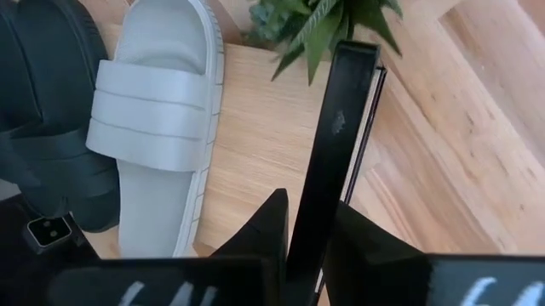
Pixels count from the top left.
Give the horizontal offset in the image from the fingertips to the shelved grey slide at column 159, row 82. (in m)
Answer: left: 0.098
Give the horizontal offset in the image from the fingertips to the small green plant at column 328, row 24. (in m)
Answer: right: 0.020
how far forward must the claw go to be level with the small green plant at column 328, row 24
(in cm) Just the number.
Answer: 9.1
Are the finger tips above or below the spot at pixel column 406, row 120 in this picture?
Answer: below
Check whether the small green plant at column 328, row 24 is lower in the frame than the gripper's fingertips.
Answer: no
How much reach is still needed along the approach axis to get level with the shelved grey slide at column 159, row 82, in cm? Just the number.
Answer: 11.2
